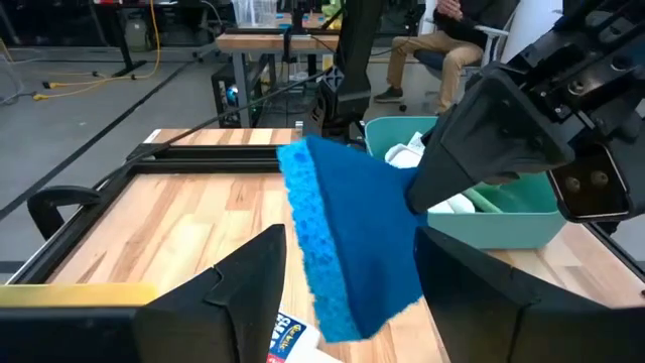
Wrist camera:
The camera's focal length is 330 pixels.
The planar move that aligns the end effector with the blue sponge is 0.001 m to the right and 0.004 m up.
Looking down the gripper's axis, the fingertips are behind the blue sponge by 0.006 m.
